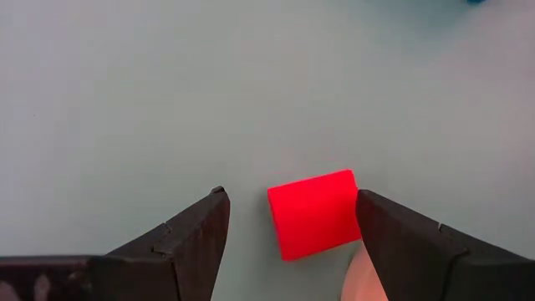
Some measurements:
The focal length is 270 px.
Prompt: How far am I from the red block at (314, 213), measured at the fingertips in cm? Roughly is fine.
Response: 1

